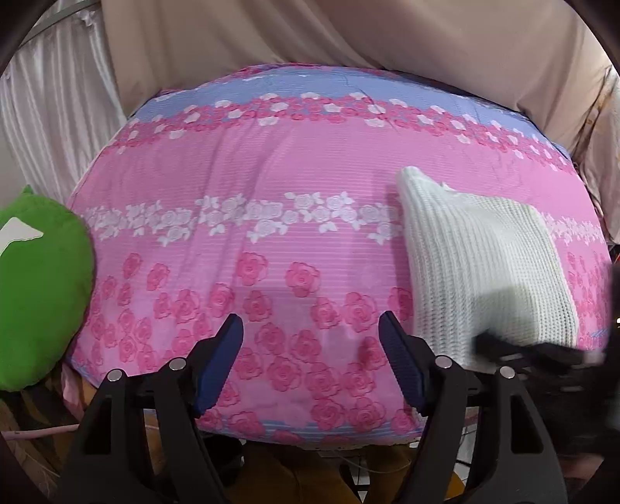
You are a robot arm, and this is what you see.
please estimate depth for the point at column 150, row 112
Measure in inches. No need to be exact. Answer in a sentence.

The photo places the point at column 150, row 112 at a depth of 18 inches.

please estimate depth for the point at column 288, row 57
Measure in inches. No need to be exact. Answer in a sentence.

The photo places the point at column 288, row 57 at a depth of 21 inches.

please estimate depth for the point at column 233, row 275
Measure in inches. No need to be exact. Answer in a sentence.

The photo places the point at column 233, row 275 at a depth of 10 inches.

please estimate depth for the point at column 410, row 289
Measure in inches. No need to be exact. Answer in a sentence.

The photo places the point at column 410, row 289 at a depth of 9 inches.

